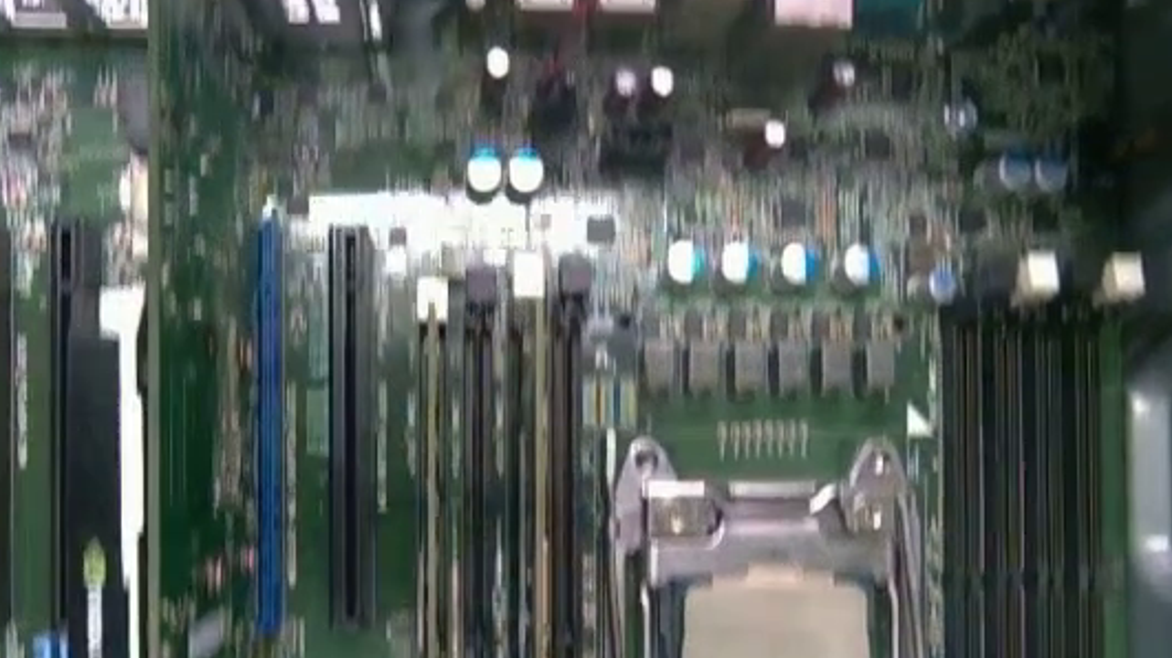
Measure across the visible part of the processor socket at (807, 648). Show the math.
True size ≈ 6.9 cm
Edges: (635, 657), (926, 643)
Size in pixels = √((926 − 635)² + (657 − 643)²) = 291 px
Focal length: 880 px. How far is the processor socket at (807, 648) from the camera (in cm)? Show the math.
Distance = focal length × true size / size in pixels = 880 × 6.9 / 291 = 20.9 cm
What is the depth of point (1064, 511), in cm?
20.8
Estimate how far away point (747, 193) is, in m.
0.21
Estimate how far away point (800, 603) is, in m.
0.20
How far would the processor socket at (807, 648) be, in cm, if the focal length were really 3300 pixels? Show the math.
Distance = focal length × true size / size in pixels = 3300 × 6.9 / 291 = 78.2 cm
